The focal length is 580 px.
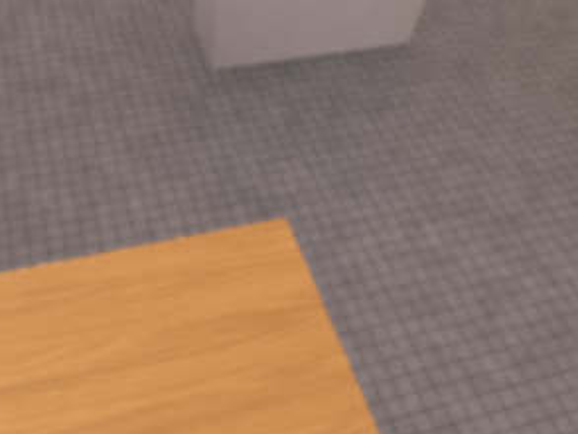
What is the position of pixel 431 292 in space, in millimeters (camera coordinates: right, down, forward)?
(274, 153, 1177)

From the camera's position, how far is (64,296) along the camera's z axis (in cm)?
38.2

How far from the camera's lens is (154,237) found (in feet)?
3.79

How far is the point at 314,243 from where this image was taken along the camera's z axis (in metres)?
1.21

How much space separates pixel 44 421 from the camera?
32.8 cm

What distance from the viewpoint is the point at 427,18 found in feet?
5.80

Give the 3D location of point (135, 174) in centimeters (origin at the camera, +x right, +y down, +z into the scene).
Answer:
(-33.8, -9.1, 125.0)

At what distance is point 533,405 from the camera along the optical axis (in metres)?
1.06

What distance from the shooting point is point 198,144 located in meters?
1.33

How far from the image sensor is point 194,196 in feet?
4.06

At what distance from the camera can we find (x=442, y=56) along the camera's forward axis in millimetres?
1667
